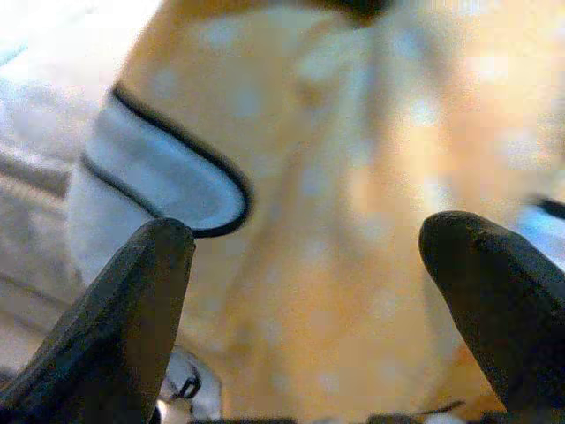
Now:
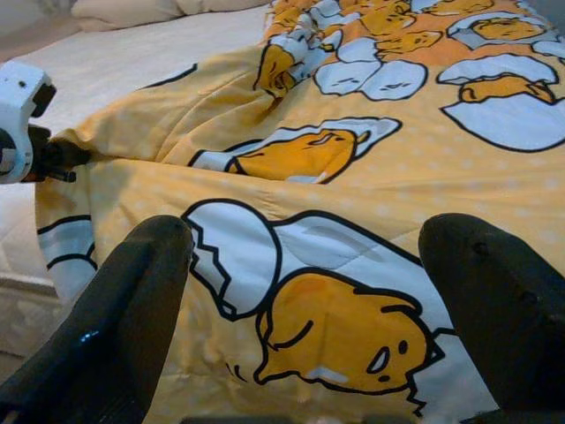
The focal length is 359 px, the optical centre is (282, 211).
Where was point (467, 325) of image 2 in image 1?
on the gripper
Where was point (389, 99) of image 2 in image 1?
out of view
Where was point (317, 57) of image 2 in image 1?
out of view
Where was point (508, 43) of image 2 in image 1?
out of view
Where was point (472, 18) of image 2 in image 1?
out of view
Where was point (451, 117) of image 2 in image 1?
out of view
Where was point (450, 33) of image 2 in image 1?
out of view
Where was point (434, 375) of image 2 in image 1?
out of view
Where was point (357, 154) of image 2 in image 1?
out of view
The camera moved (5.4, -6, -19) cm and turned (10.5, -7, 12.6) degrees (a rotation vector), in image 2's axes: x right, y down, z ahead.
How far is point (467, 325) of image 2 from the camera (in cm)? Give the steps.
Match in image 1: it moves with the camera, so can't triangulate
Depth ≈ 8.5 cm
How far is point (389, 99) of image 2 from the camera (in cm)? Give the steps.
Match in image 1: out of view, so can't triangulate
Depth ≈ 47.5 cm
